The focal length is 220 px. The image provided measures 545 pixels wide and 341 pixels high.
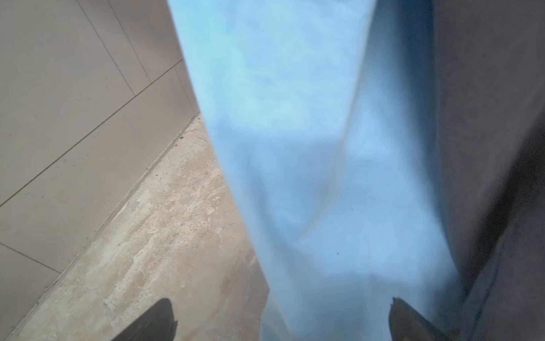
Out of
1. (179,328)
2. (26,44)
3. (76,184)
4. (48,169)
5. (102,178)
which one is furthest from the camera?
(102,178)

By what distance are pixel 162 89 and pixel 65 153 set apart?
5.35 inches

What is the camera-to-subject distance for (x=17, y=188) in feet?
0.694

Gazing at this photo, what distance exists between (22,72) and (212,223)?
202 millimetres

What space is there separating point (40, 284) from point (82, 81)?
19.9 cm

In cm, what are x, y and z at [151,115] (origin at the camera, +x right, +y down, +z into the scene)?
(-16.4, -7.0, 31.4)

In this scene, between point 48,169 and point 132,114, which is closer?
point 48,169

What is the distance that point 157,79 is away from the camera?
0.316 metres

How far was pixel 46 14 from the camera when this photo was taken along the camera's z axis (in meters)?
0.213

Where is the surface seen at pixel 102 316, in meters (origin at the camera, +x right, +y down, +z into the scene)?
(-0.131, 0.106, 0.175)

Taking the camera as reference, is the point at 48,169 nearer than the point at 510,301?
No

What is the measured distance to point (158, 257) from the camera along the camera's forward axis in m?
0.201

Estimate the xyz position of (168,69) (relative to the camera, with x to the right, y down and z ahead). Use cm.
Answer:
(-14.7, -13.3, 32.8)

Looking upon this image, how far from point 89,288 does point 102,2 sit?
0.875 ft

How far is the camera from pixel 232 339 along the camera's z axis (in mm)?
147

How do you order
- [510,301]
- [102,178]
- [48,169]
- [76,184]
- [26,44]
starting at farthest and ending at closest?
[102,178]
[76,184]
[48,169]
[26,44]
[510,301]

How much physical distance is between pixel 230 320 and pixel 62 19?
0.960ft

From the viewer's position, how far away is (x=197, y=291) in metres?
0.174

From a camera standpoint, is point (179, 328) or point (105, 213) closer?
point (179, 328)

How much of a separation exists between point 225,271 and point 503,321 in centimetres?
16.4

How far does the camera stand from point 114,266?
0.667 ft

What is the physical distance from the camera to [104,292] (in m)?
0.188

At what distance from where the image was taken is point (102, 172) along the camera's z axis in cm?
27.2
